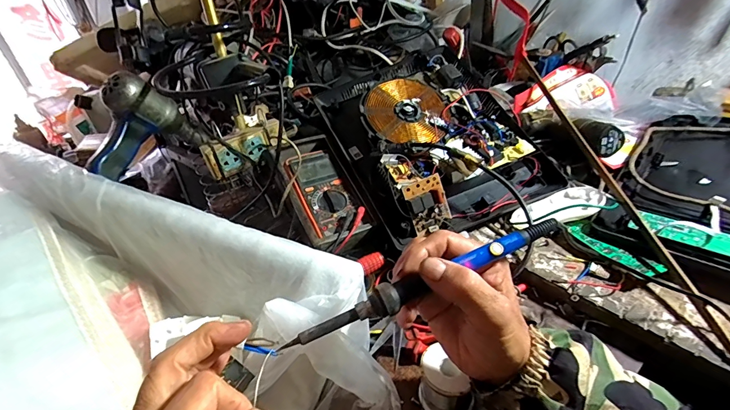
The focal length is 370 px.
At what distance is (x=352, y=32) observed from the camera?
86.4 centimetres

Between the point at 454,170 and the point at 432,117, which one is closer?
the point at 454,170

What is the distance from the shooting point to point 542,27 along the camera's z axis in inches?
34.61

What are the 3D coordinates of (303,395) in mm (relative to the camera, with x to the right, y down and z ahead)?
(-55, 172, 330)

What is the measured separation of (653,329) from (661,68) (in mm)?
667

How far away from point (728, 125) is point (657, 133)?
4.26 inches

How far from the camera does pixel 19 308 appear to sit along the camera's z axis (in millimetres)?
336

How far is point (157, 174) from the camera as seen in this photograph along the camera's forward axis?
1660 mm

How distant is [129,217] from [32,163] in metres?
0.18

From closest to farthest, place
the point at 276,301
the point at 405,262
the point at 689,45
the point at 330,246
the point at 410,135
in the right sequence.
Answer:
the point at 405,262
the point at 276,301
the point at 330,246
the point at 410,135
the point at 689,45

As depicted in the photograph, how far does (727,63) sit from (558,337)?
791 millimetres

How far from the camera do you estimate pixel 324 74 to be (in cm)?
88.7

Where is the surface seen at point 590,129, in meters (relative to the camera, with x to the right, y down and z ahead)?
(0.346, -0.116, 0.561)

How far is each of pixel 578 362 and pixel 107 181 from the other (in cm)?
51.3

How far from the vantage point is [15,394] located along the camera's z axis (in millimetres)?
272

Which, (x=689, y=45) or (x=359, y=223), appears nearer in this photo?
(x=359, y=223)

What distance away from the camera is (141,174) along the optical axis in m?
1.67

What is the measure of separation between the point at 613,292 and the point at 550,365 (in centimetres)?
21.6

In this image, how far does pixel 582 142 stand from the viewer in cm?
55.2

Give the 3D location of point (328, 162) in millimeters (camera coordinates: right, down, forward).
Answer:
(-59, -69, 596)

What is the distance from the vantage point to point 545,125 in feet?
2.11

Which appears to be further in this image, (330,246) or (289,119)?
(289,119)

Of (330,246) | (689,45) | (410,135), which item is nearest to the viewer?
(330,246)
